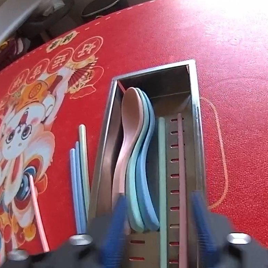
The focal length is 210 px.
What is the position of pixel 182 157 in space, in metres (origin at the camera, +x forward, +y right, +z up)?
(0.201, 0.047, -0.022)

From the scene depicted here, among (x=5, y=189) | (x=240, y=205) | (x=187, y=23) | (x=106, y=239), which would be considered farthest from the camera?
(x=187, y=23)

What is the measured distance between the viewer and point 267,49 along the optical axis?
23.0 centimetres

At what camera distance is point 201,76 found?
0.247 metres

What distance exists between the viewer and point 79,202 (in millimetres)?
216

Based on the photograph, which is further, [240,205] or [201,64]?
[201,64]

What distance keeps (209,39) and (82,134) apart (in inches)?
8.84

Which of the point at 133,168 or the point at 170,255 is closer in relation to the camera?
the point at 170,255

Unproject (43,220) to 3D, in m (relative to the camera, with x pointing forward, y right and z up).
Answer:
(0.231, -0.113, -0.103)

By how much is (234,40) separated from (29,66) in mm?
482

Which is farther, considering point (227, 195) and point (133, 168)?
point (133, 168)

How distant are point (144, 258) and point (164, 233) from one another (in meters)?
0.030

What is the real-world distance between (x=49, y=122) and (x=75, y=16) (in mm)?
1041

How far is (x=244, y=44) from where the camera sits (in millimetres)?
250

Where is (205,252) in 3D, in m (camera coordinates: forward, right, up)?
(0.071, 0.028, -0.047)

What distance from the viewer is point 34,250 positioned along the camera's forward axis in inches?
8.43

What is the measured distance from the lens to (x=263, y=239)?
13.3cm

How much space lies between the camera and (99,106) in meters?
0.289

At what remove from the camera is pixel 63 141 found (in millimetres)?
286

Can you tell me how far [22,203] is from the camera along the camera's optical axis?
260 mm

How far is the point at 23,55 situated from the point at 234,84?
90.5 centimetres

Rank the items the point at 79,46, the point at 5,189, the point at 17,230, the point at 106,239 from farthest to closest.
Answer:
the point at 79,46
the point at 5,189
the point at 17,230
the point at 106,239

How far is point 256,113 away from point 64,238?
24.7 cm
